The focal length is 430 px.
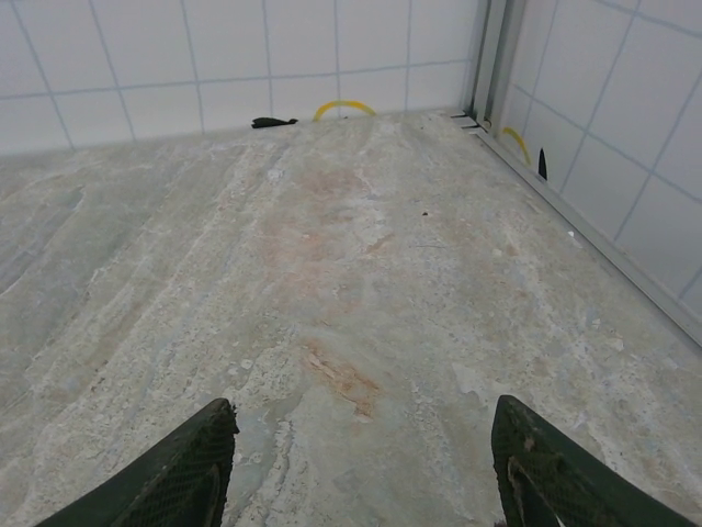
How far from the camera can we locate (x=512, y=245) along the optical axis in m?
0.290

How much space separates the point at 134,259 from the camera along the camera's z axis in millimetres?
279

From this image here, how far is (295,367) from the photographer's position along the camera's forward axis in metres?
0.217

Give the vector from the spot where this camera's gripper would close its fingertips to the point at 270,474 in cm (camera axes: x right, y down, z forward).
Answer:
(-3.7, 5.3, 8.2)

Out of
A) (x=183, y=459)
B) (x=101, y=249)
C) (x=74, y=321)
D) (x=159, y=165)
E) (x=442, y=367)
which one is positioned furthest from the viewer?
(x=159, y=165)

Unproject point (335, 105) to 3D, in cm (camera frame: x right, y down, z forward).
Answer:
(-2.2, -17.7, 47.9)

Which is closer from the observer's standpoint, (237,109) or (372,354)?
(372,354)

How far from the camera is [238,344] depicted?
0.228m

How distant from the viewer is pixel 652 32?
305 millimetres

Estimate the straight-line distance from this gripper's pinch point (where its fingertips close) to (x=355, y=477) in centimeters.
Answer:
9.8

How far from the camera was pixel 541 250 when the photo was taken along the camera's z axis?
0.939ft

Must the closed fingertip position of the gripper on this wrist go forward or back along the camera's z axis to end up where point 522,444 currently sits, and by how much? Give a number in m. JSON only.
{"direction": "back", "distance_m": 0.017}

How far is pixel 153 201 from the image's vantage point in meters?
0.330

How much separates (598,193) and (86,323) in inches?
15.96

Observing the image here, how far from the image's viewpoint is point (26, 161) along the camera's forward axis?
0.377m

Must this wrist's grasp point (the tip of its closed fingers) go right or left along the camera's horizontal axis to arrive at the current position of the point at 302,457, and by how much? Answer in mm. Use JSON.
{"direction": "left", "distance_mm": 25}

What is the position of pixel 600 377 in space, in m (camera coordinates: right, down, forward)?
(0.123, 0.057, 0.213)

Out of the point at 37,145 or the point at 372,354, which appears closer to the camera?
the point at 372,354

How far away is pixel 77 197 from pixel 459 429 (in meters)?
0.327

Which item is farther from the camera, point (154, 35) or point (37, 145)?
point (37, 145)

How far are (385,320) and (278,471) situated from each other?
0.317 feet

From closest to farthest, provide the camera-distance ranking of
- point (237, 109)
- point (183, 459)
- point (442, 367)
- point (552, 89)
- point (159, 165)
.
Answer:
1. point (183, 459)
2. point (442, 367)
3. point (159, 165)
4. point (552, 89)
5. point (237, 109)

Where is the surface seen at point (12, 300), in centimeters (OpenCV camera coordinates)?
(-20.3, 2.1, 25.1)

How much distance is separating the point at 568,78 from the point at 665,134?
115mm

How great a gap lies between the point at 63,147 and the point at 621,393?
51.9 cm

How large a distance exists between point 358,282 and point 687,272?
0.245 meters

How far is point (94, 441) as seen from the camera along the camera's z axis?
7.37 inches
